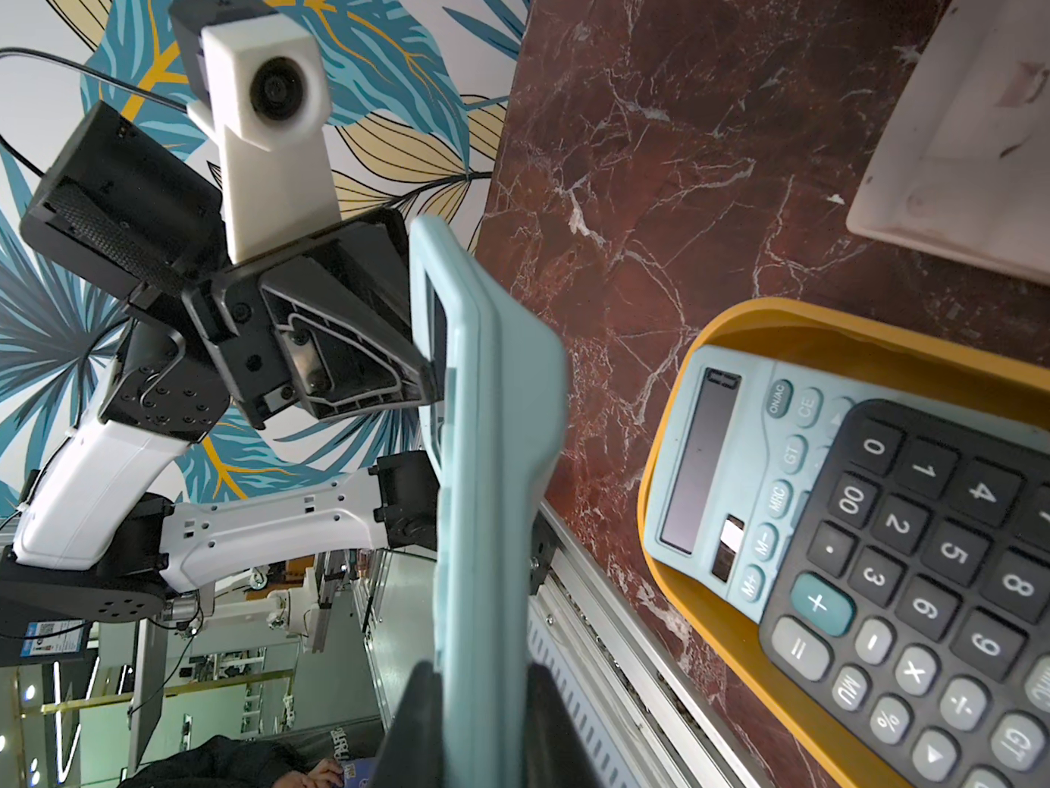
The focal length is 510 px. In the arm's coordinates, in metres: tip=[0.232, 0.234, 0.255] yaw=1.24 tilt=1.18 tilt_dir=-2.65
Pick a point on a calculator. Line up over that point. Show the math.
Calculator: pixel (997, 611)
Spot straight below the gripper: (936, 611)
Offset right in the picture ~ 0.015 m
Offset up in the picture ~ 0.002 m
Picture right, in the arm's axes = (cos(yaw), sin(yaw)) = (cos(1.24), sin(1.24)) = (0.325, 0.946)
Picture up, in the arm's axes = (-sin(yaw), cos(yaw)) = (-0.946, 0.325)
Move = offset right * picture right + offset up * picture up = 0.015 * (0.325, 0.946) + 0.002 * (-0.946, 0.325) = (0.003, 0.015) m
Target = tip + move = (0.232, 0.234) + (0.003, 0.015) = (0.235, 0.249) m
Length of the move = sqrt(0.003**2 + 0.015**2) = 0.015 m
Lined up to begin with (within 0.02 m)? 0.015 < 0.02, so yes
